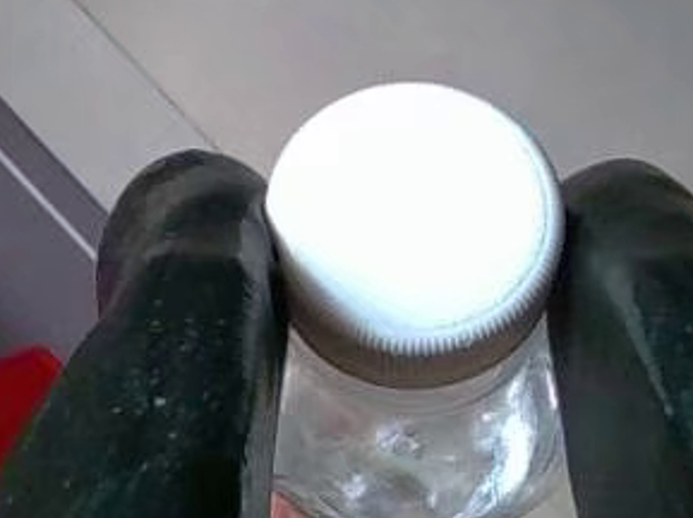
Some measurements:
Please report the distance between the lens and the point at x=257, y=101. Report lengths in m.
About 0.65 meters
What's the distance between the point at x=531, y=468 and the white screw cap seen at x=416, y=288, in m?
About 0.04 meters
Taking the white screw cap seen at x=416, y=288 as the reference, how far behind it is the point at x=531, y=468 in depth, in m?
About 0.03 meters
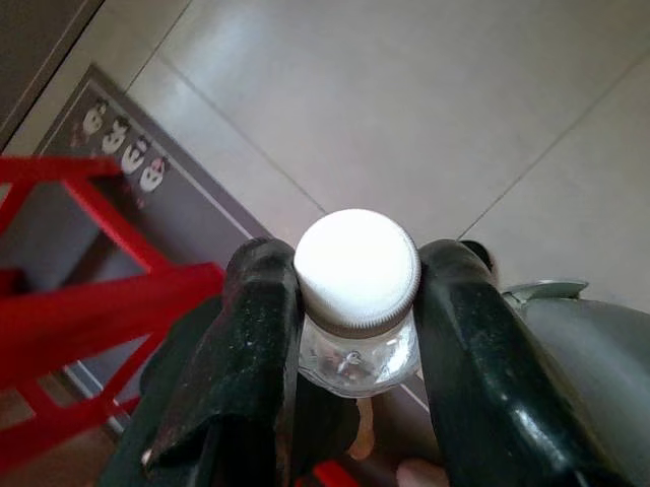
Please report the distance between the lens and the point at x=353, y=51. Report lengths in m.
About 0.64 meters
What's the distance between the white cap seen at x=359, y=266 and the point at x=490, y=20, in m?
About 0.64 meters
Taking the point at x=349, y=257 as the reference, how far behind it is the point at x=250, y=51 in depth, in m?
About 0.59 meters
